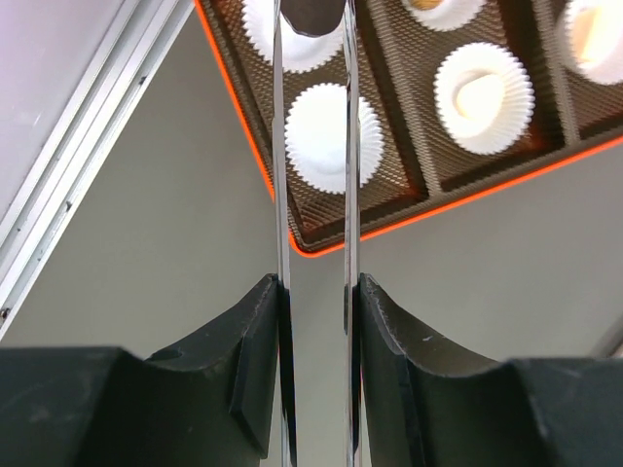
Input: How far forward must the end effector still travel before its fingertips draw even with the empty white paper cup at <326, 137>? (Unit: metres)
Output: 0.145 meters in the pointing direction.
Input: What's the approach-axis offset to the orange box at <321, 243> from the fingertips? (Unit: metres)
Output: Looks like 0.084 meters.
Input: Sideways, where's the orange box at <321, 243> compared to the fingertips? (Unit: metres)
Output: For the orange box at <321, 243>: 0.002 meters right.
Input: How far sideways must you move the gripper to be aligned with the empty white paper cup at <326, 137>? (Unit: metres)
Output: About 0.005 meters right, I think.
